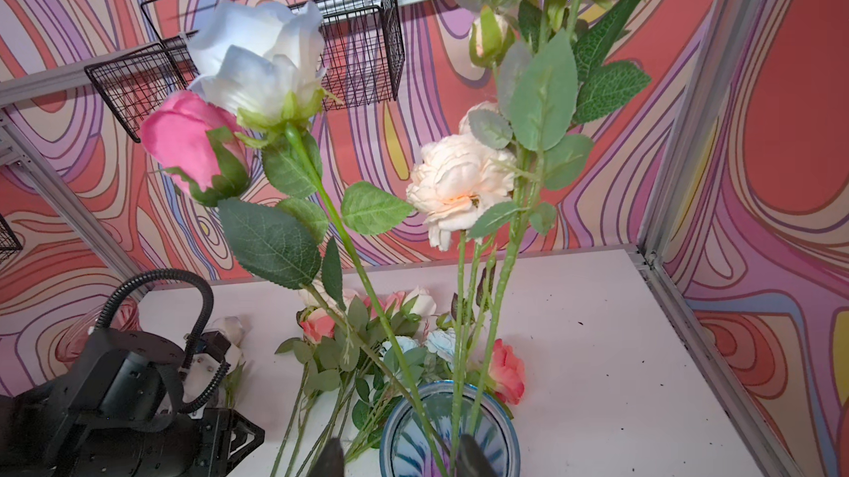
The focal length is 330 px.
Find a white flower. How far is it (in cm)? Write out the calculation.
Location: (461, 178)
Endpoints: (420, 210), (495, 149)
Size in the image = √((495 - 420)² + (210 - 149)²) = 97 px
Real size ≈ 5.7 cm
Distance = focal length × real size / size in the image = 330 × 5.7 / 97 = 19.4 cm
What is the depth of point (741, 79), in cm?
43.6
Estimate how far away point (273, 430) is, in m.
0.518
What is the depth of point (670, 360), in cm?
46.9
